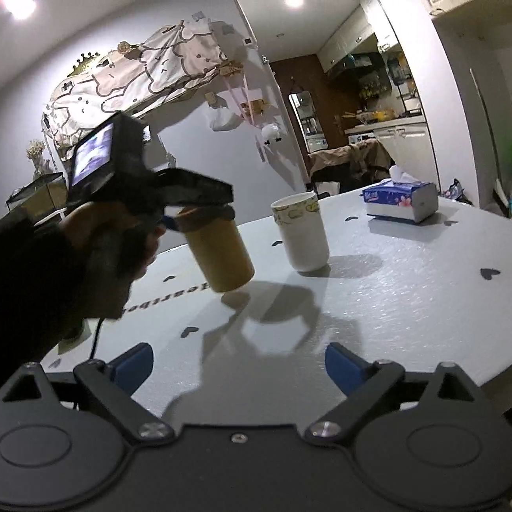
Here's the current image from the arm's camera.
**Is the tissue box seen at (407, 201) found to the left or right of the white paper cup seen at (297, 214) in this wrist-cam image?**
right

**Is the white paper cup seen at (297, 214) thinner than 10 cm across?**
Yep

